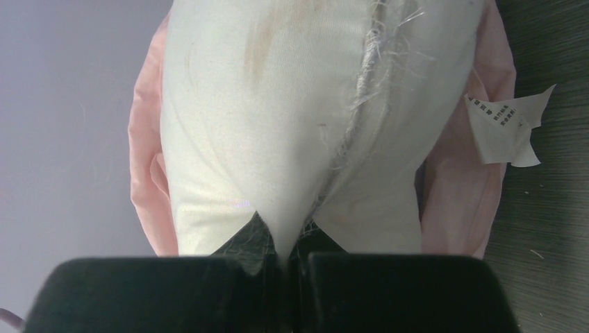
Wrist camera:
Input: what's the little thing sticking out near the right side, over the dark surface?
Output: a white fabric tag with print on it
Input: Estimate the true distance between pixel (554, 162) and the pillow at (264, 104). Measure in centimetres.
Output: around 23.4 centimetres
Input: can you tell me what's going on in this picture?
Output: a dark gripper is pinching a bunched-up white pillow with frayed threads along a seam, with pink fabric around it and a dark wood-look surface on the right.
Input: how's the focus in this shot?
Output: the fabric in the middle is fairly clear, but the dark gripper at the bottom looks blurry.
